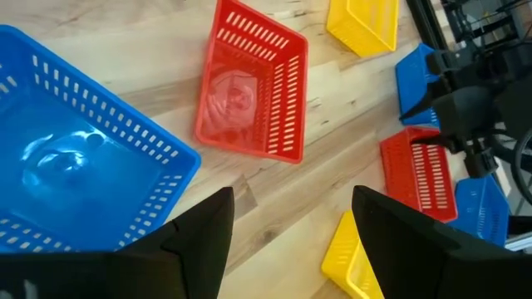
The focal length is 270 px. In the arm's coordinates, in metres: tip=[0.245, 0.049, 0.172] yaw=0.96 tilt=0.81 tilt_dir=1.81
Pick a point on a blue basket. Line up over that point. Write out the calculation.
Blue basket: pixel (98, 169)
Spot straight below the gripper: (170, 207)
Error right in the picture ≈ -0.063 m
Error up in the picture ≈ 0.030 m
Picture right, in the arm's axes = (cos(yaw), sin(yaw)) = (cos(0.96), sin(0.96)) = (0.574, 0.819)
Picture up, in the arm's axes = (-sin(yaw), cos(yaw)) = (-0.819, 0.574)
Move = error right × picture right + error up × picture up = -0.063 × (0.574, 0.819) + 0.030 × (-0.819, 0.574) = (-0.061, -0.034) m
Target = tip + move = (0.245, 0.049) + (-0.061, -0.034) = (0.184, 0.015) m
Distance to move = √((-0.061)² + (-0.034)²) = 0.070 m
Lined up before the move (within 0.02 m)? 0.070 ≥ 0.02, so no
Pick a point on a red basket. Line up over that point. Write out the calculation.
Red basket: pixel (416, 166)
Spot straight below the gripper: (170, 207)
Error right in the picture ≈ 0.376 m
Error up in the picture ≈ 0.070 m
Picture right, in the arm's axes = (cos(yaw), sin(yaw)) = (cos(0.96), sin(0.96)) = (0.574, 0.819)
Picture up, in the arm's axes = (-sin(yaw), cos(yaw)) = (-0.819, 0.574)
Move = error right × picture right + error up × picture up = 0.376 × (0.574, 0.819) + 0.070 × (-0.819, 0.574) = (0.158, 0.348) m
Target = tip + move = (0.245, 0.049) + (0.158, 0.348) = (0.403, 0.397) m
Distance to move = √(0.158² + 0.348²) = 0.382 m
Lined up before the move (within 0.02 m)? 0.382 ≥ 0.02, so no
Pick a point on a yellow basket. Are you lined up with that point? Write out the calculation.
Yellow basket: pixel (357, 28)
Spot straight below the gripper: (170, 207)
Error right in the picture ≈ 0.234 m
Error up in the picture ≈ 0.262 m
Picture right, in the arm's axes = (cos(yaw), sin(yaw)) = (cos(0.96), sin(0.96)) = (0.574, 0.819)
Picture up, in the arm's axes = (-sin(yaw), cos(yaw)) = (-0.819, 0.574)
Move = error right × picture right + error up × picture up = 0.234 × (0.574, 0.819) + 0.262 × (-0.819, 0.574) = (-0.080, 0.342) m
Target = tip + move = (0.245, 0.049) + (-0.080, 0.342) = (0.165, 0.391) m
Distance to move = √((-0.080)² + 0.342²) = 0.351 m
Lined up (within 0.02 m)? 0.351 ≥ 0.02, so no
